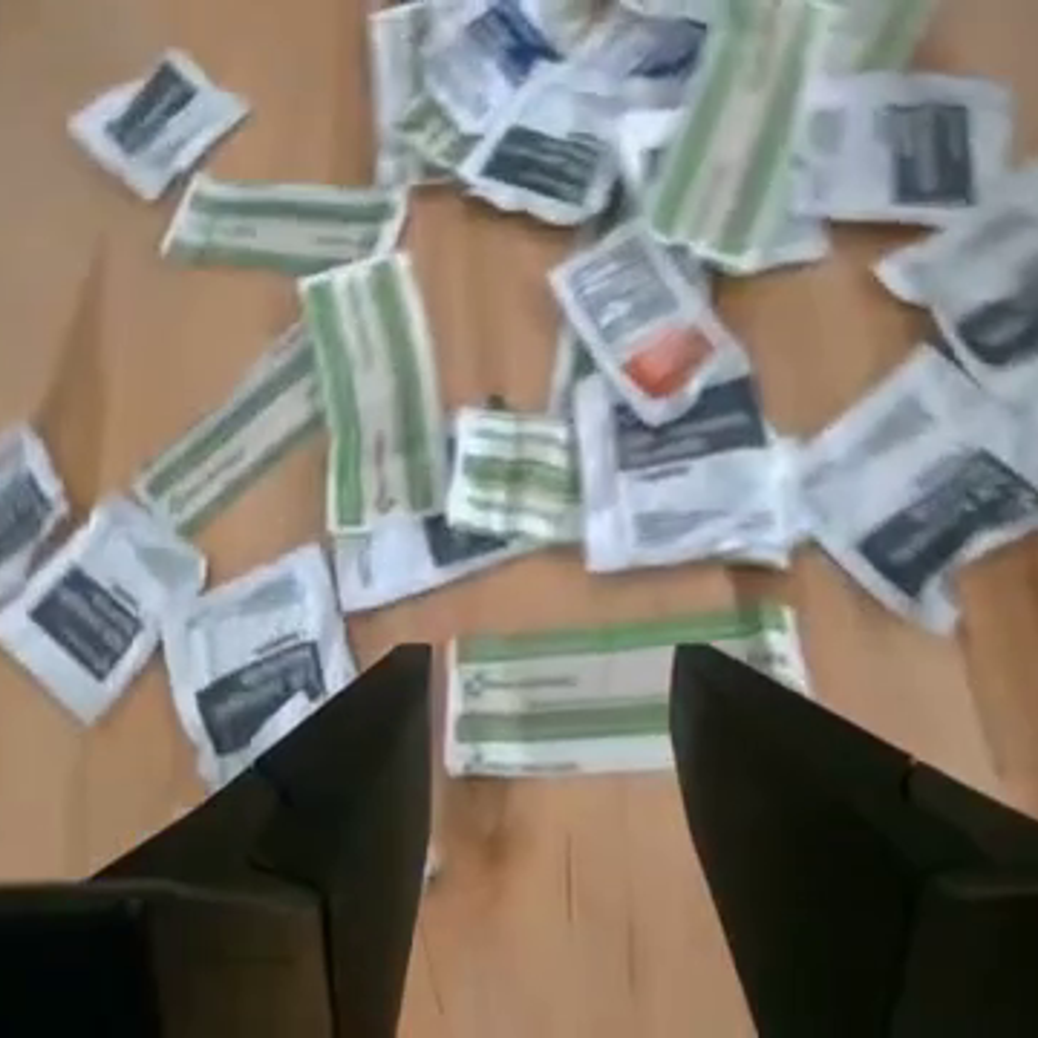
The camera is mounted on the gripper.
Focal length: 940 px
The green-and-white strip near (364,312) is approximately 34 millimeters in width.
